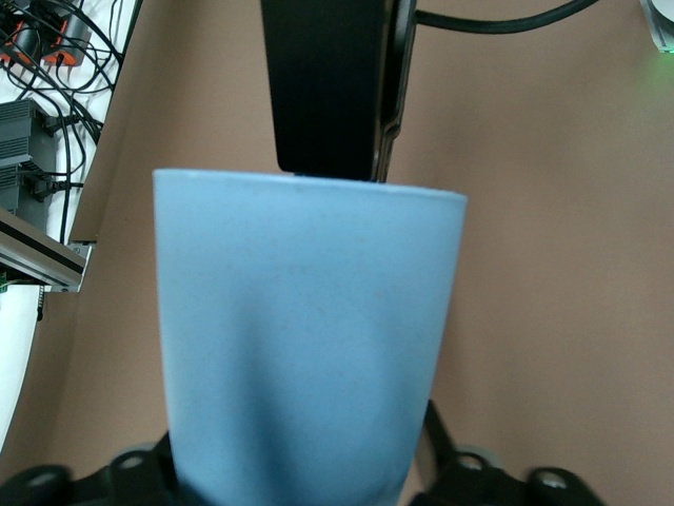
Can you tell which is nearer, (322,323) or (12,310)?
(322,323)

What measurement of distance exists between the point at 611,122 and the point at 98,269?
2.555ft

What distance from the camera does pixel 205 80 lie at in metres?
0.679

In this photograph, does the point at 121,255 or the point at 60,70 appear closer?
the point at 121,255

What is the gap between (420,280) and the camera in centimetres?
9.7

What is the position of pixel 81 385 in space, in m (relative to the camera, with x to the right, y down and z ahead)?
(-0.318, 0.157, 0.498)

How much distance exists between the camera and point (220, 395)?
98 millimetres

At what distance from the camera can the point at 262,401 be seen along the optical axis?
97mm

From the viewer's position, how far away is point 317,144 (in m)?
0.125

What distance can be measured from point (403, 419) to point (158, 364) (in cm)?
47.4

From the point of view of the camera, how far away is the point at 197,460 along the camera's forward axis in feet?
0.349

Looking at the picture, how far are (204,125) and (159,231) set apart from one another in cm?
60.8

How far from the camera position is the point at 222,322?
0.303 feet

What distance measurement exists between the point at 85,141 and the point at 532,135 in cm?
69.6

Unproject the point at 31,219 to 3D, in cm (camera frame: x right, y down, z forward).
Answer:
(-43.7, -5.3, 57.2)

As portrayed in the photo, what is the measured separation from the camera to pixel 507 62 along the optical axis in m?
0.666

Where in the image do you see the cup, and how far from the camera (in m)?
[305, 336], 0.093 m

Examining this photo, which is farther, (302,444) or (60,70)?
(60,70)
